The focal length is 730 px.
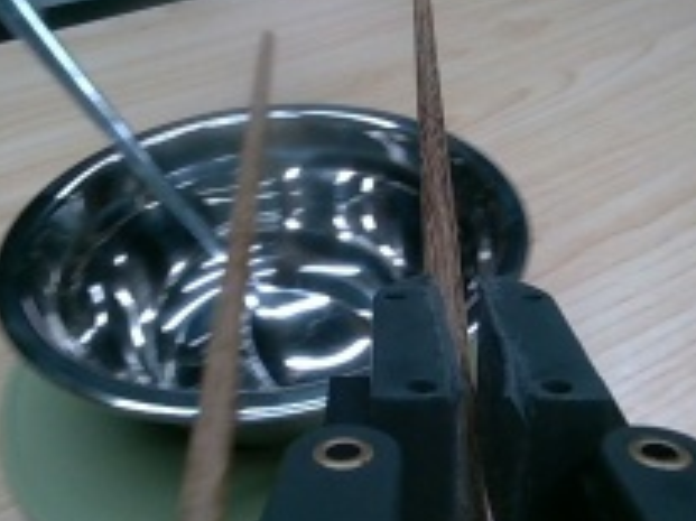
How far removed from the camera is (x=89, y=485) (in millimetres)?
189

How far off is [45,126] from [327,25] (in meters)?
0.177

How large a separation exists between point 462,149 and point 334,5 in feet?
0.942

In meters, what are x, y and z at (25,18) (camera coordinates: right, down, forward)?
(-0.101, -0.075, 0.237)

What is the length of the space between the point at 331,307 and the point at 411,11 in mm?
293

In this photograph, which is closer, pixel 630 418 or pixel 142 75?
pixel 630 418

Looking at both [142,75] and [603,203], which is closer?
[603,203]

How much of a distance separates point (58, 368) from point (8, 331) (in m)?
0.020

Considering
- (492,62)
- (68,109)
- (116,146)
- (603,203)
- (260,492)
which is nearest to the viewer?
(260,492)

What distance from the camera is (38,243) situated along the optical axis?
0.652 ft

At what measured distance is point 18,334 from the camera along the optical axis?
0.543 feet

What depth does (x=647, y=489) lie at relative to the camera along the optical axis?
63 millimetres

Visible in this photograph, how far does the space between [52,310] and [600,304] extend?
0.548 ft

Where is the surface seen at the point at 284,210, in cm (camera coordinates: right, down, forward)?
(-2.1, -1.6, 24.2)

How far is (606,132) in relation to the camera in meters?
0.330

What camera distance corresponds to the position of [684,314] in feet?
0.765

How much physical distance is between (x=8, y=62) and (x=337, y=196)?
276 mm

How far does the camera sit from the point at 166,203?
9.04 inches

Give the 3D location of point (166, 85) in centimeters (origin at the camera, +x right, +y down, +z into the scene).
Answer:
(-9.4, -9.0, 39.0)

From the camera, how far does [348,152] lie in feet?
0.792

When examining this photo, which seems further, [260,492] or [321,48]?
[321,48]

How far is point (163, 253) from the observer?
0.754ft

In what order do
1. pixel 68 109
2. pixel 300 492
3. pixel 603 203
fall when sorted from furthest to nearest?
pixel 68 109, pixel 603 203, pixel 300 492
